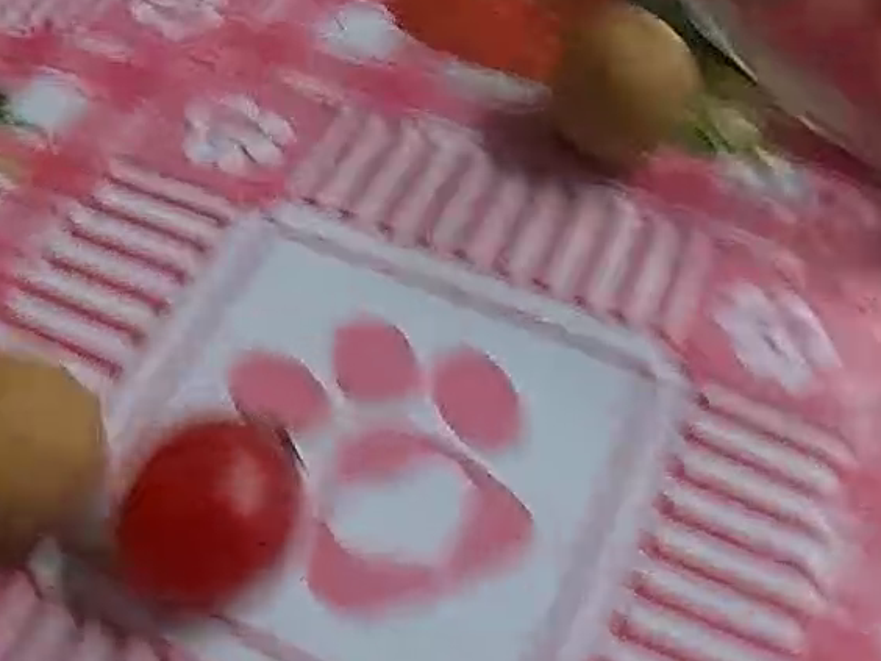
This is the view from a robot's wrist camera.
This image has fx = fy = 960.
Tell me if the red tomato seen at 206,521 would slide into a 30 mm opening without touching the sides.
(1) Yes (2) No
1

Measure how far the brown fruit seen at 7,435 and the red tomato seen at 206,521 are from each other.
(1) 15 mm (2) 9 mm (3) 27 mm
3

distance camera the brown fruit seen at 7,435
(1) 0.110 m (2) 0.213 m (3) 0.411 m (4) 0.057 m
1

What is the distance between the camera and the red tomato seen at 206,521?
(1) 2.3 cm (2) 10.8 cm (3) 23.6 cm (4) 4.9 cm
2

